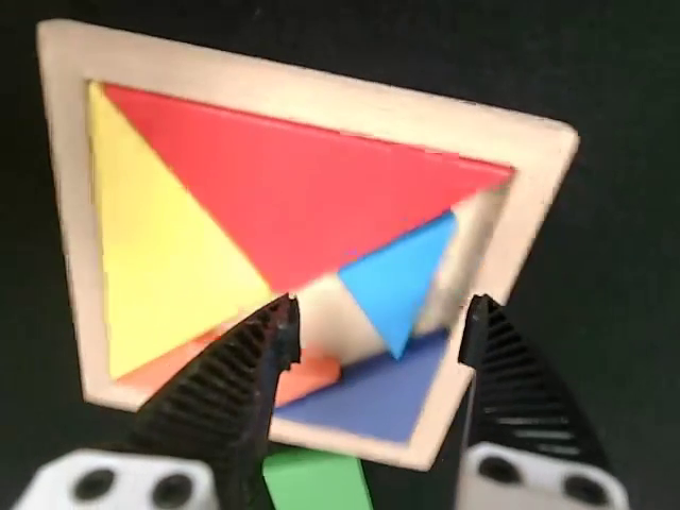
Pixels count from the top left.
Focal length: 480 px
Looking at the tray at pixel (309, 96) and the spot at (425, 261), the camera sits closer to the tray at pixel (309, 96).
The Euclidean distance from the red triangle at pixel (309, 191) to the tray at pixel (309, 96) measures 2.4 cm.
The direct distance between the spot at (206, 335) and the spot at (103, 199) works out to 5.0 cm.
